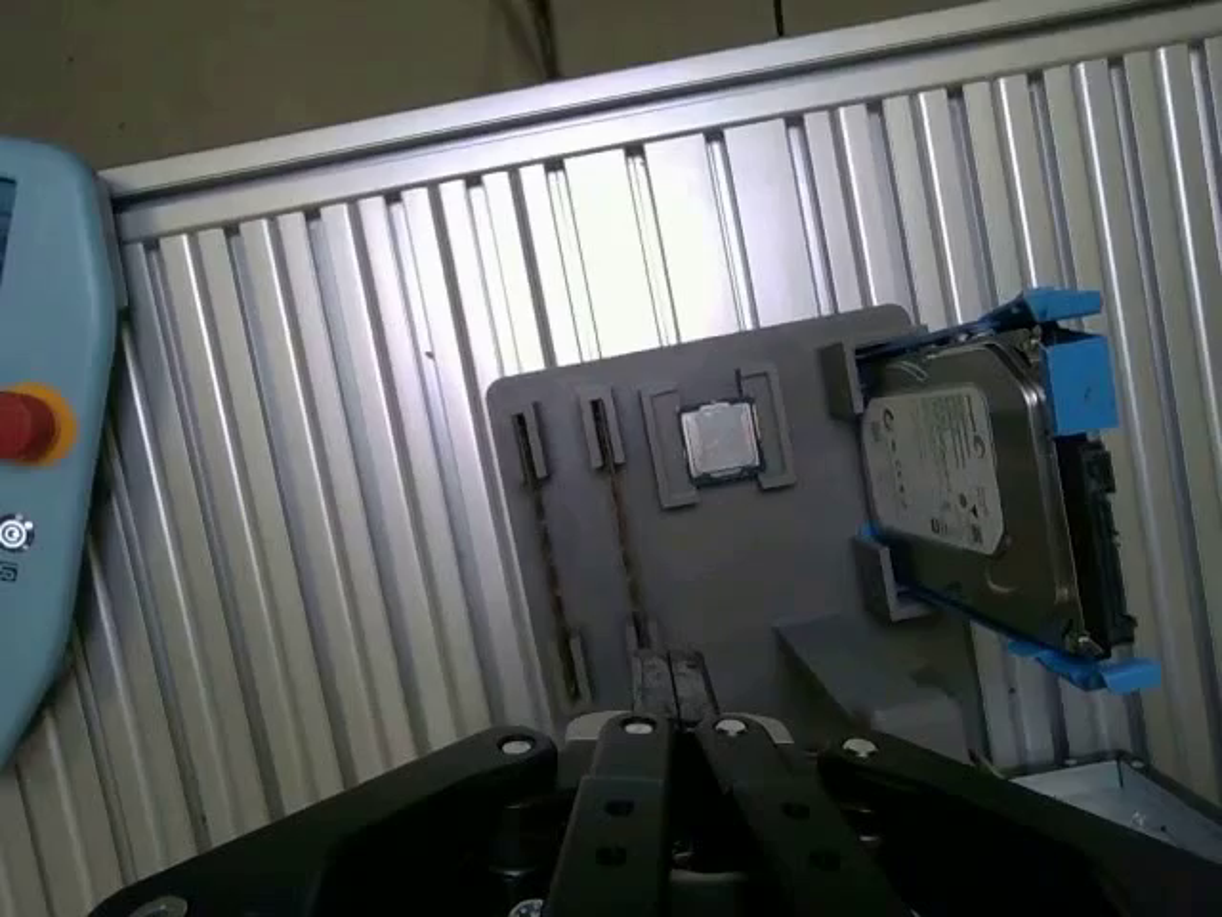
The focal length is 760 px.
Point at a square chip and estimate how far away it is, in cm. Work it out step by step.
Pixel: (718, 440)
Endpoints: (716, 402), (724, 477)
Span in pixels = √((724 − 716)² + (477 − 402)²) = 75 px
Physical span ≈ 3.6 cm
Depth = focal length × physical span / span in pixels = 760 × 3.6 / 75 = 36.5 cm
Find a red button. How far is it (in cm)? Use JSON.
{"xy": [29, 421], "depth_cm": 31.6}
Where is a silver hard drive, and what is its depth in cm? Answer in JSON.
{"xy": [963, 488], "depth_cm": 26.7}
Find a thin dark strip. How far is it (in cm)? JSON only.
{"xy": [623, 553], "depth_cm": 36.2}
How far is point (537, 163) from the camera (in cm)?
36.2
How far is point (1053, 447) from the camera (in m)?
0.216
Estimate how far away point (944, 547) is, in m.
0.291
